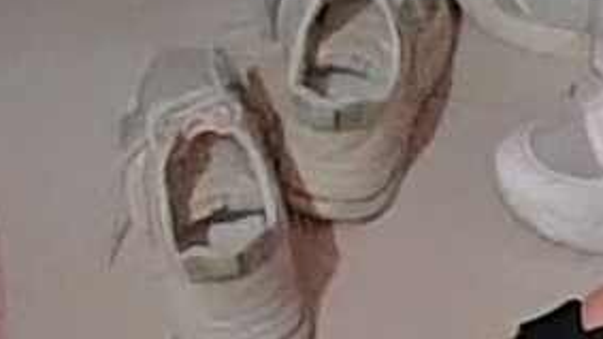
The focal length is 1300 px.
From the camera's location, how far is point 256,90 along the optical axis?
3.189 ft

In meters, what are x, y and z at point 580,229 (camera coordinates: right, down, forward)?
(0.181, 0.039, 0.838)

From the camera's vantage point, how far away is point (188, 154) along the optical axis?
84.7 centimetres

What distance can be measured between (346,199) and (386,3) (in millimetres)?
139

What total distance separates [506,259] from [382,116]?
22.5 centimetres

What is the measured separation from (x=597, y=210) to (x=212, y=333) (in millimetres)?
255

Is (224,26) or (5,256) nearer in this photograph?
(5,256)

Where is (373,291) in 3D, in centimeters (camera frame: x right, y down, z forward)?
(5.7, 9.6, 103.4)

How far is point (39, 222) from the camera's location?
0.925m

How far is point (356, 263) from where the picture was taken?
1.026 m

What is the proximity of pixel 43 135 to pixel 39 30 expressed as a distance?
0.086 metres

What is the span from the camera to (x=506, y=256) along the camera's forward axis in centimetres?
102.1

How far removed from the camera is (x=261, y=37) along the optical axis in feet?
3.314

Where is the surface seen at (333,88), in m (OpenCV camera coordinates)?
(0.023, -0.057, 0.924)

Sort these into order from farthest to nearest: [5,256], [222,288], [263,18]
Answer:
[263,18] → [5,256] → [222,288]

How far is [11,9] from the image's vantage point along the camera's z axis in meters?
1.021

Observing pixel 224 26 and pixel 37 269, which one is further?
pixel 224 26

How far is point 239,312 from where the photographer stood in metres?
0.780

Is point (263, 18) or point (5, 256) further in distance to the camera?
point (263, 18)

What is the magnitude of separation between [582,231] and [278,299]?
0.209 metres

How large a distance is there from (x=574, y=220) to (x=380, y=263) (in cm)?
22.5

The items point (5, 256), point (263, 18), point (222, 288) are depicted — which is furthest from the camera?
point (263, 18)

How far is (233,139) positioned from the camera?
2.739 ft
